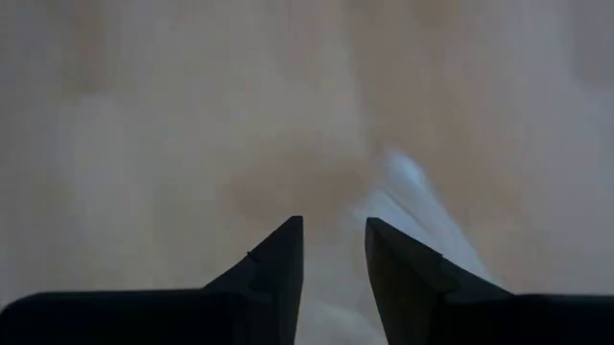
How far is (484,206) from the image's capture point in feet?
0.595

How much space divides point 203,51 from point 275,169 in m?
0.078

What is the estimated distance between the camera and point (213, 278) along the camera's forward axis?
0.182 meters

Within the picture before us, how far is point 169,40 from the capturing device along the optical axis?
0.572 feet

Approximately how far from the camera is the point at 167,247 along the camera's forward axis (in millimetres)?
181

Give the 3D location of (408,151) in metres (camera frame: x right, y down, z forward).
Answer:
(0.056, -0.013, 0.179)

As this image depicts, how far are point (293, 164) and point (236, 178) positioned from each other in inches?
1.32

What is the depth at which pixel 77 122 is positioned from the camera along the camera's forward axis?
0.176 metres

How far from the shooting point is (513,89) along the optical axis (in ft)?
0.585

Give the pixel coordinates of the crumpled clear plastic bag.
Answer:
(422, 220)

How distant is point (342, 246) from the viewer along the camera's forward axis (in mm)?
182

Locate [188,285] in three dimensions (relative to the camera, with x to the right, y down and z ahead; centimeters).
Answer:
(-7.2, 6.5, 18.2)

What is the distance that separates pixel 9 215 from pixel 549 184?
316 millimetres

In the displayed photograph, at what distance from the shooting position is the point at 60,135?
0.177m

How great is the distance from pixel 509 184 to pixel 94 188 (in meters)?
0.242
